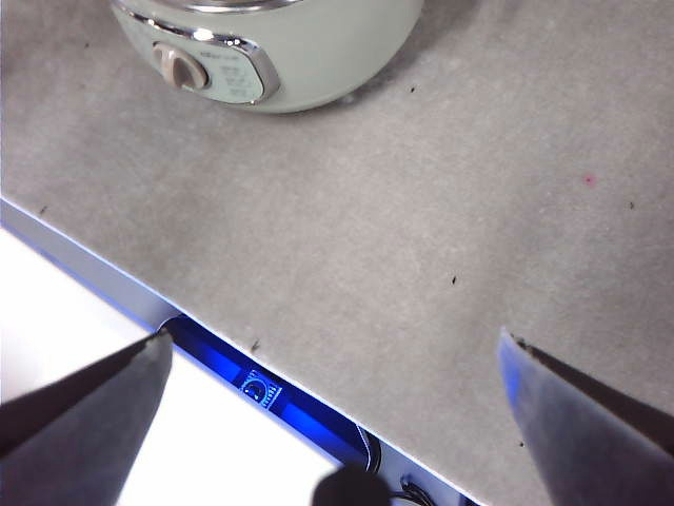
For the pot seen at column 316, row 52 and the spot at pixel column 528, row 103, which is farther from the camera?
The spot at pixel column 528, row 103.
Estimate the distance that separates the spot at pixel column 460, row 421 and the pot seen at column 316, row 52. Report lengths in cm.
27.7 centimetres.
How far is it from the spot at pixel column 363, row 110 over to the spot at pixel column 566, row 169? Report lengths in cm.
17.0 centimetres.
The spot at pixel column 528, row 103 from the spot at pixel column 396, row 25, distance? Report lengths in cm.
13.0 centimetres.
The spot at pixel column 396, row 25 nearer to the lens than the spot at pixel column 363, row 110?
Yep.
